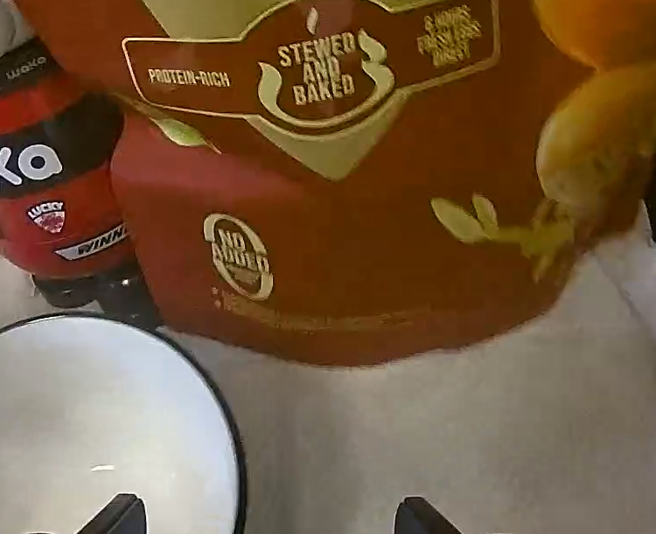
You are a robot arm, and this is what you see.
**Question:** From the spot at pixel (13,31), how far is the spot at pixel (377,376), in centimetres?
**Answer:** 20.7 cm.

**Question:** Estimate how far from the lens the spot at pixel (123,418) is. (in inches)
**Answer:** 9.2 in.

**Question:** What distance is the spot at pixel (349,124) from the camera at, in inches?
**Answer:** 7.3 in.

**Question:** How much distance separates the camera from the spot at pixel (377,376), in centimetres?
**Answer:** 29.2 cm.

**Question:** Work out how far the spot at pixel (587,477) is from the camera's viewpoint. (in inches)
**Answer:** 10.0 in.

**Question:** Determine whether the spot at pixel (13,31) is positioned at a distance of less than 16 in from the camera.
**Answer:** Yes.

